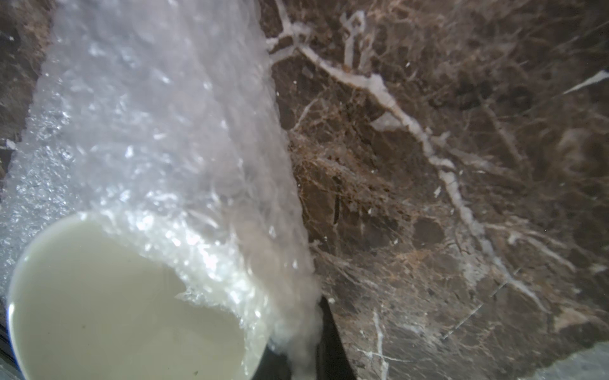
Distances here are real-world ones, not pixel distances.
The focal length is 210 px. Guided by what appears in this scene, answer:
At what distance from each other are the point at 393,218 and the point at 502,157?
5.4 centimetres

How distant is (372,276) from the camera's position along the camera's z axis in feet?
0.418

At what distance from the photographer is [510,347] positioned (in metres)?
0.123

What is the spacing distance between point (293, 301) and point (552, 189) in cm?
12.6

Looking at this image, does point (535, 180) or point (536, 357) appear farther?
point (536, 357)

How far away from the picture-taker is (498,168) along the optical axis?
99 millimetres

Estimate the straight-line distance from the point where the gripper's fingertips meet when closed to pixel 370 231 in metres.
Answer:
0.053

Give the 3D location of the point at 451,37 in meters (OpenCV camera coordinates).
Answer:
(0.062, -0.059, 0.089)

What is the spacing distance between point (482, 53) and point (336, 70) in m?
0.060

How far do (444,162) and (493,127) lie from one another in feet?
0.076

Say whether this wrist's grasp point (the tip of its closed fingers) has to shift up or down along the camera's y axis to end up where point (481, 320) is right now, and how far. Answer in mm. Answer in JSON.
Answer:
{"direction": "down", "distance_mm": 20}

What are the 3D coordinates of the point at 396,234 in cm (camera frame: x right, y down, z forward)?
(5.1, 2.3, 11.7)

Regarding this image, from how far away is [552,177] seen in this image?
9.6 centimetres

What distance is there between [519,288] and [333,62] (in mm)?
146

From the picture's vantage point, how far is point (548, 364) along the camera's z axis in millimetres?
121

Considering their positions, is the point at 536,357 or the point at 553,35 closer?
the point at 553,35

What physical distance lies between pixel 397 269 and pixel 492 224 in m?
0.051

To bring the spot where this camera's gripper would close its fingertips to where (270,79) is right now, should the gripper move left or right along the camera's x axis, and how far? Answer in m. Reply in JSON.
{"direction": "left", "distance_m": 0.018}

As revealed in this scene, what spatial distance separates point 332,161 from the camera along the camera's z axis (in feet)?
0.371

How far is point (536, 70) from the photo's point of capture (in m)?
0.087

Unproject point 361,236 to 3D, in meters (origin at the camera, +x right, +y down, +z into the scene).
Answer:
(0.033, 0.025, 0.122)

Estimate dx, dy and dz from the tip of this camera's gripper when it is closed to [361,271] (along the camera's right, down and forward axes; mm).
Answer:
(34, -4, 33)

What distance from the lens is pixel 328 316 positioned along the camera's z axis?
0.260ft

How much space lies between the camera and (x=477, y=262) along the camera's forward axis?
11.3cm
